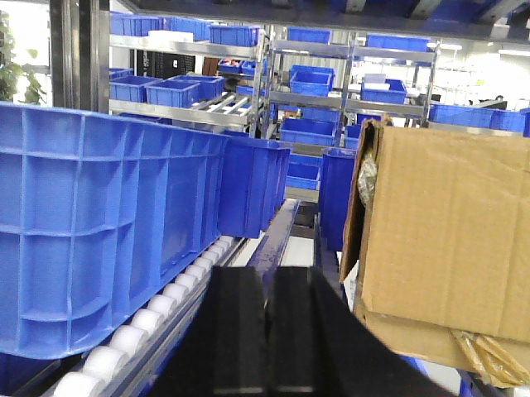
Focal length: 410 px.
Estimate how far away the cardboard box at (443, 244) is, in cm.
34.4
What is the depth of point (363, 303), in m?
0.359
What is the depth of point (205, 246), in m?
0.581
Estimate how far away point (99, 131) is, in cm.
27.3
